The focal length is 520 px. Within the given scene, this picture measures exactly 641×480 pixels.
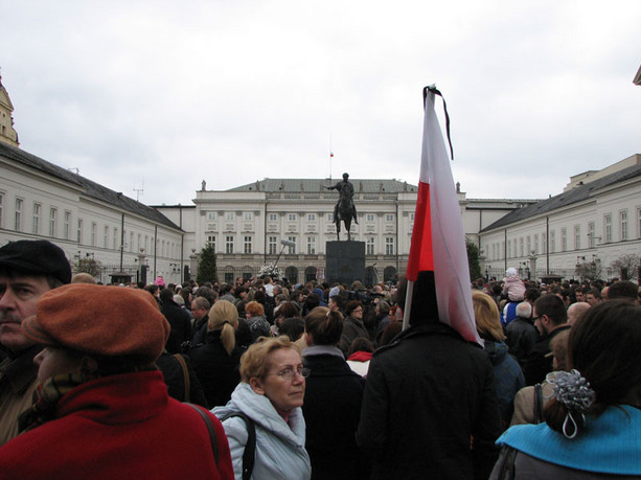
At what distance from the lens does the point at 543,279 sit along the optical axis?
89.8 ft

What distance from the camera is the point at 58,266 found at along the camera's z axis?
2.54 meters

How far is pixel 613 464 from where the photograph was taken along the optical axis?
1.57 m

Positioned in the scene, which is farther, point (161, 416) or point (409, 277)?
point (409, 277)

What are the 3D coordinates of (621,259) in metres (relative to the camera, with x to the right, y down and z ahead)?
(20.38, 1.35, 34.87)

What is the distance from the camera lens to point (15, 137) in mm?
66628

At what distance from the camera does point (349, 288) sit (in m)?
16.8

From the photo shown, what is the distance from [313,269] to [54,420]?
70.3 meters

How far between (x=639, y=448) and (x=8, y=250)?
8.81ft

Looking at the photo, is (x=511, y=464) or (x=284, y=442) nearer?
(x=511, y=464)

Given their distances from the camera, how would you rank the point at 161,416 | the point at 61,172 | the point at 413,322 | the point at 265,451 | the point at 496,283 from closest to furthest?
the point at 161,416, the point at 265,451, the point at 413,322, the point at 496,283, the point at 61,172

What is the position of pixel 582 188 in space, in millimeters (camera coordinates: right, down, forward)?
(27029, -5274, 53061)

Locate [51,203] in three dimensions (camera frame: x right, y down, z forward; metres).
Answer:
(-19.18, -2.61, 36.78)

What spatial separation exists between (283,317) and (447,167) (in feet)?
14.3

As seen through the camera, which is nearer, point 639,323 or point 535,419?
point 639,323

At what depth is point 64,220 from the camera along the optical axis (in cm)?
3856

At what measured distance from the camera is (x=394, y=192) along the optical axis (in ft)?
249

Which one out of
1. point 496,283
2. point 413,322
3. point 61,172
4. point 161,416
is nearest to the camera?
point 161,416

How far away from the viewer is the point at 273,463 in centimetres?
257

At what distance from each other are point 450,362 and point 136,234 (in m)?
57.2

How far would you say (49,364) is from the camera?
155cm

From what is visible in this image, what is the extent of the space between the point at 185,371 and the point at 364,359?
1551 millimetres

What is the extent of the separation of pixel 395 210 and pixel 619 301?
73.3 meters
